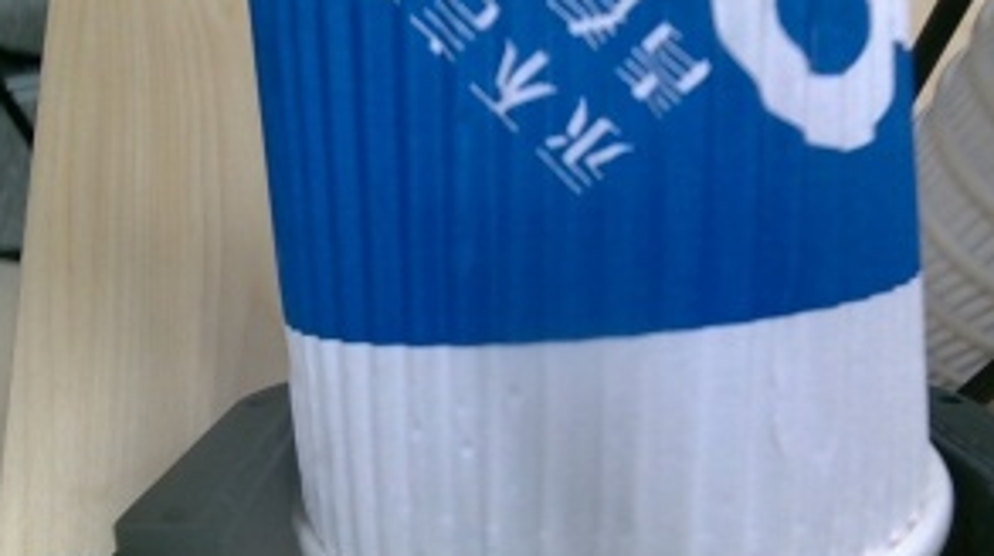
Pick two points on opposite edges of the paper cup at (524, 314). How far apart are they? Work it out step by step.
Actual span ≈ 5.7 cm
Edges: (291, 334), (917, 283)
Span in pixels = √((917 − 291)² + (334 − 283)²) = 628 px
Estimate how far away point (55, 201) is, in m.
0.241
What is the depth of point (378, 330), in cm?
6.2
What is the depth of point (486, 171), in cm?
5.5
